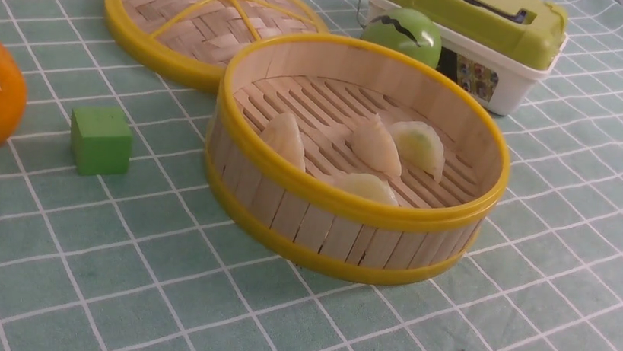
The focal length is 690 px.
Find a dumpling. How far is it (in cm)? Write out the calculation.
Position in the image: (413, 134)
Endpoints: (391, 124), (444, 162)
Span in the image = √((444 − 391)² + (162 − 124)²) = 65 px
Actual span ≈ 5.2 cm
Depth = focal length × actual span ÷ span in the image = 690 × 5.2 ÷ 65 = 55.2 cm
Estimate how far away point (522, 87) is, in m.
0.656
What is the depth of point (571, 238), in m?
0.595
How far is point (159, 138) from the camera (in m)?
0.542
